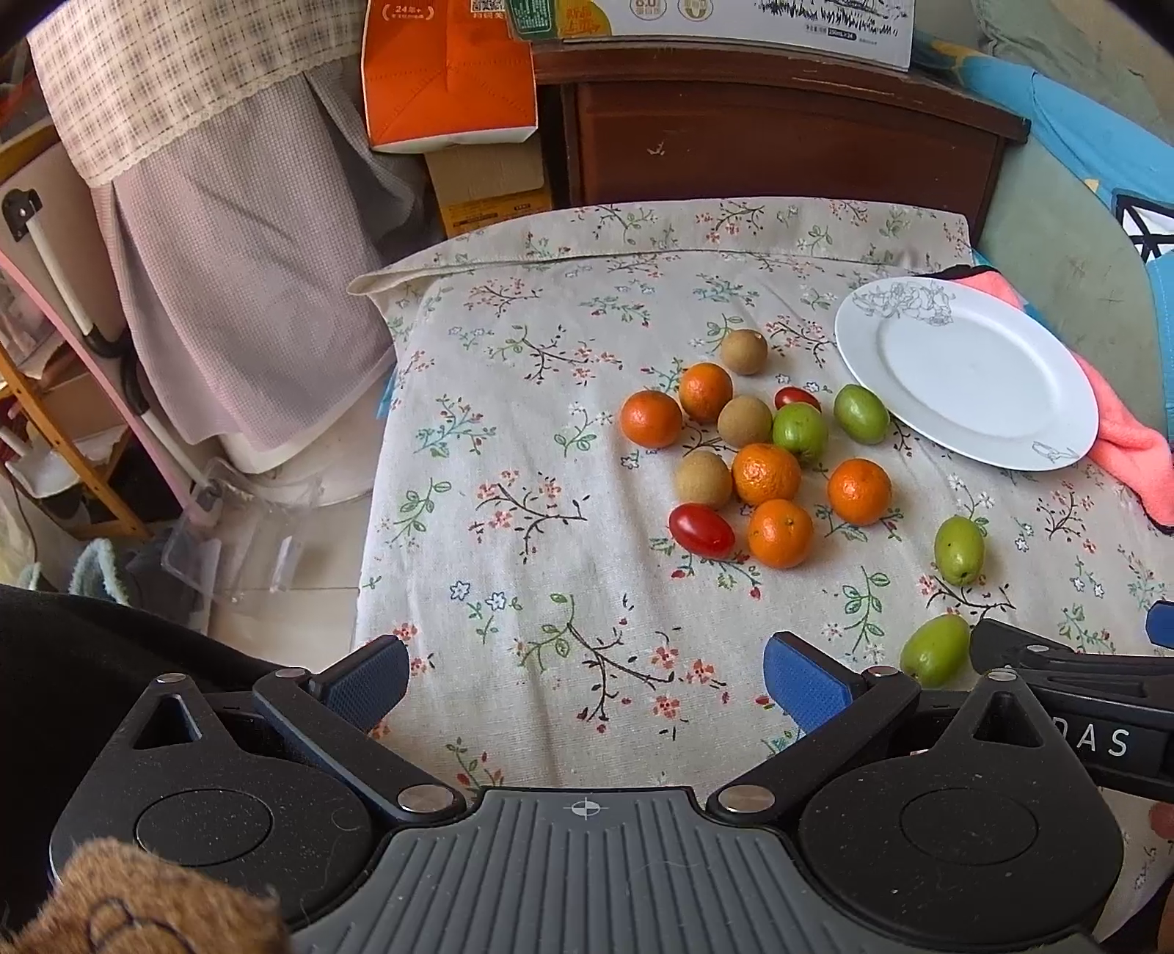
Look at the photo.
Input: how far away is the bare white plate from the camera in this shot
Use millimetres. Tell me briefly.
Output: Close to 297 millimetres.
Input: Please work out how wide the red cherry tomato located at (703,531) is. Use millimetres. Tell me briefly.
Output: roughly 20 millimetres
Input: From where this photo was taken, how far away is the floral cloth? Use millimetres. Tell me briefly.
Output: About 221 millimetres from the camera.
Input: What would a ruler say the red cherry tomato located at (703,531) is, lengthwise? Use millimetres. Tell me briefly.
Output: I'd say 31 millimetres.
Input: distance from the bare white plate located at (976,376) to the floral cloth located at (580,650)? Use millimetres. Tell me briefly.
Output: 314 millimetres
